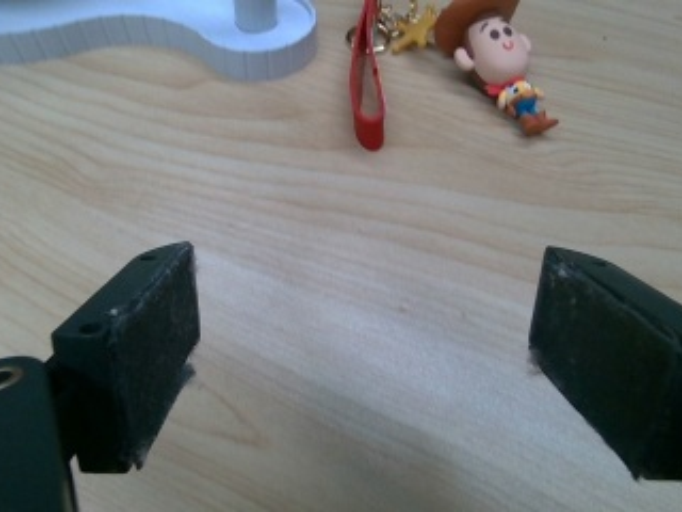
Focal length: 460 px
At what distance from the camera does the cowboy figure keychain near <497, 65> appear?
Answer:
7.9 inches.
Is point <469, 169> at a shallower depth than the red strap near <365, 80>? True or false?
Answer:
True.
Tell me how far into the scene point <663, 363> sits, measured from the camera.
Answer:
2.7 inches.
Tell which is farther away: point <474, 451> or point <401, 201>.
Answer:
Point <401, 201>.
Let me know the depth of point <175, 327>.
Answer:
3.5 inches.
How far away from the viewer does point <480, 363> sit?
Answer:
5.7 inches.
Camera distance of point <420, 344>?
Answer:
5.8 inches.
